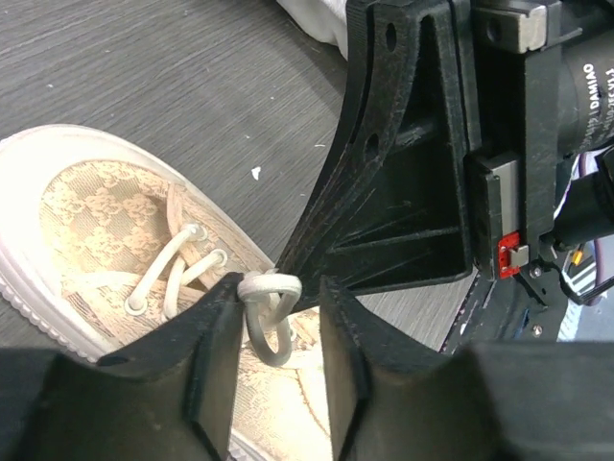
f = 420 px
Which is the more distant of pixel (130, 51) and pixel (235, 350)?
pixel (130, 51)
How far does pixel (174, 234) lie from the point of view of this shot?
roughly 19 cm
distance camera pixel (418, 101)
roughly 13 cm
